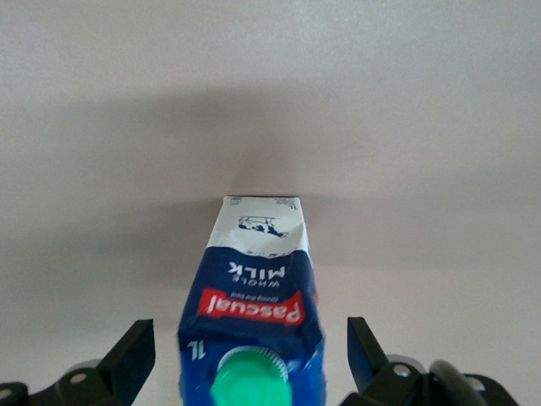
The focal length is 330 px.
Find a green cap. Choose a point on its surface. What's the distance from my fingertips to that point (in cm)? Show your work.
Where the fingertips would meet: pixel (250, 323), depth: about 16.4 cm
Green cap: pixel (252, 374), depth: about 15.3 cm
Ahead = object depth - fingertip depth = 15.3 - 16.4 = -1.1 cm
Right of the fingertips: about 0.1 cm
Down from the fingertips: about 2.0 cm
Total distance = sqrt(ahead^2 + right^2 + down^2) = sqrt((-1.1)^2 + 0.1^2 + 2.0^2) = 2.3 cm
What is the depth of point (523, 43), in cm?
26.7
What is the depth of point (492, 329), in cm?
38.5
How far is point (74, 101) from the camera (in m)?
0.285
